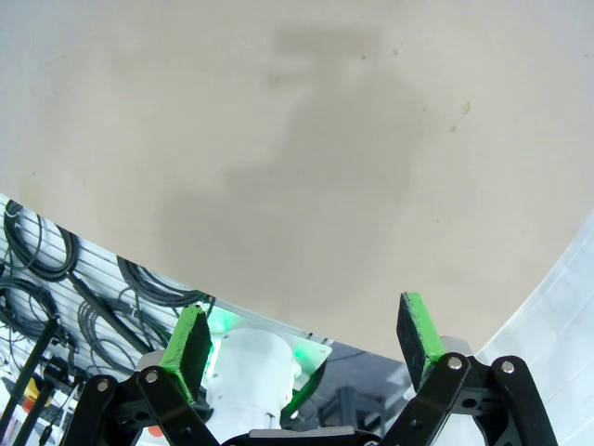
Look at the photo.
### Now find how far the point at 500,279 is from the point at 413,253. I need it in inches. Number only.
4.8

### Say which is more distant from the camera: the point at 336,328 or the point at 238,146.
point at 336,328

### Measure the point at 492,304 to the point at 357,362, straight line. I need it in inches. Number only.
60.0

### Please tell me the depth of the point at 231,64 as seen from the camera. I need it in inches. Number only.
9.5

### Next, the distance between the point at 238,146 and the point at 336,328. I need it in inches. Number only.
8.9

